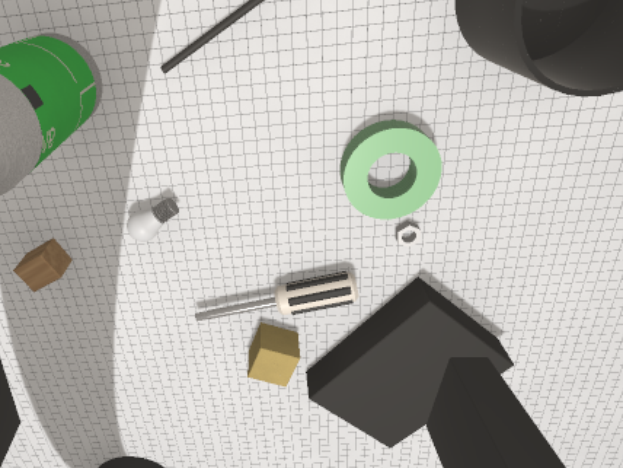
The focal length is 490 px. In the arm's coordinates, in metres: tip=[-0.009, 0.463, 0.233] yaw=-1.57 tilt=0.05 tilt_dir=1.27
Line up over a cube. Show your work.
Cube: pixel (272, 355)
Spot straight below the gripper: (249, 105)
Offset right in the picture ≈ 0.027 m
Offset up in the picture ≈ -0.185 m
Picture right, in the arm's axes = (cos(yaw), sin(yaw)) = (cos(-1.57), sin(-1.57)) = (0.001, -1.000)
Picture up, in the arm's axes = (-sin(yaw), cos(yaw)) = (1.000, 0.001)
Move = offset right * picture right + offset up * picture up = 0.027 * (0.001, -1.000) + (-0.185) * (1.000, 0.001) = (-0.185, -0.027) m
New position = tip + move = (-0.009, 0.463) + (-0.185, -0.027) = (-0.194, 0.436) m
Distance to move = sqrt((-0.185)^2 + (-0.027)^2) = 0.187 m
Lined up to begin with (within 0.02 m)? 0.187 >= 0.02, so no
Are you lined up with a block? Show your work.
Block: pixel (42, 264)
Spot straight below the gripper: (249, 105)
Offset right in the picture ≈ -0.147 m
Offset up in the picture ≈ -0.113 m
Picture right, in the arm's axes = (cos(yaw), sin(yaw)) = (cos(-1.57), sin(-1.57)) = (0.001, -1.000)
Picture up, in the arm's axes = (-sin(yaw), cos(yaw)) = (1.000, 0.001)
Move = offset right * picture right + offset up * picture up = -0.147 * (0.001, -1.000) + (-0.113) * (1.000, 0.001) = (-0.113, 0.147) m
New position = tip + move = (-0.009, 0.463) + (-0.113, 0.147) = (-0.122, 0.610) m
Distance to move = sqrt((-0.113)^2 + 0.147^2) = 0.185 m
Lined up (within 0.02 m)? 0.185 >= 0.02, so no
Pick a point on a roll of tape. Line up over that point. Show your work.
Roll of tape: pixel (401, 191)
Spot straight below the gripper: (249, 105)
Offset right in the picture ≈ 0.106 m
Offset up in the picture ≈ -0.050 m
Picture right, in the arm's axes = (cos(yaw), sin(yaw)) = (cos(-1.57), sin(-1.57)) = (0.001, -1.000)
Picture up, in the arm's axes = (-sin(yaw), cos(yaw)) = (1.000, 0.001)
Move = offset right * picture right + offset up * picture up = 0.106 * (0.001, -1.000) + (-0.050) * (1.000, 0.001) = (-0.050, -0.106) m
New position = tip + move = (-0.009, 0.463) + (-0.050, -0.106) = (-0.059, 0.357) m
Distance to move = sqrt((-0.050)^2 + (-0.106)^2) = 0.117 m
Lined up to begin with (within 0.02 m)? 0.117 >= 0.02, so no
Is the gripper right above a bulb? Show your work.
Bulb: pixel (150, 220)
Spot straight below the gripper: (249, 105)
Offset right in the picture ≈ -0.067 m
Offset up in the picture ≈ -0.078 m
Picture right, in the arm's axes = (cos(yaw), sin(yaw)) = (cos(-1.57), sin(-1.57)) = (0.001, -1.000)
Picture up, in the arm's axes = (-sin(yaw), cos(yaw)) = (1.000, 0.001)
Move = offset right * picture right + offset up * picture up = -0.067 * (0.001, -1.000) + (-0.078) * (1.000, 0.001) = (-0.078, 0.067) m
New position = tip + move = (-0.009, 0.463) + (-0.078, 0.067) = (-0.087, 0.530) m
Distance to move = sqrt((-0.078)^2 + 0.067^2) = 0.103 m
Lined up (within 0.02 m)? 0.103 >= 0.02, so no
